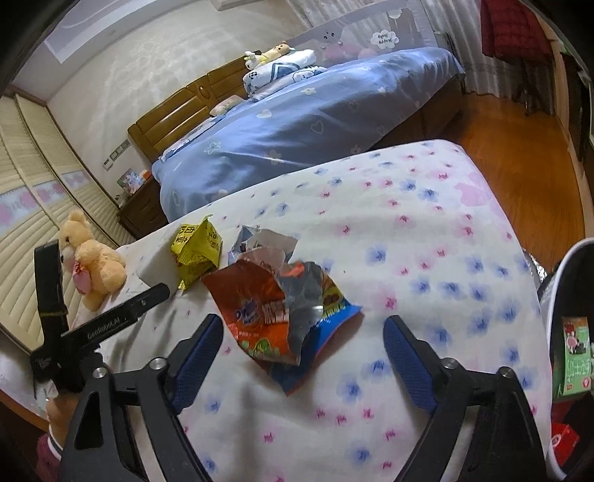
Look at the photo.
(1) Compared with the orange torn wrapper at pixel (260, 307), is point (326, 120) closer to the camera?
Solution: nope
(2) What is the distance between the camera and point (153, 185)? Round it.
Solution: 171 cm
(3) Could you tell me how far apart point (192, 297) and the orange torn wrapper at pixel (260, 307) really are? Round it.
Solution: 14 cm
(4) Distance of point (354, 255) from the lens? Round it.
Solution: 16 cm
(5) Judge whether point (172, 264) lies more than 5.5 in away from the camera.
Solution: yep
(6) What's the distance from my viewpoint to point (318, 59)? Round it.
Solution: 159 cm
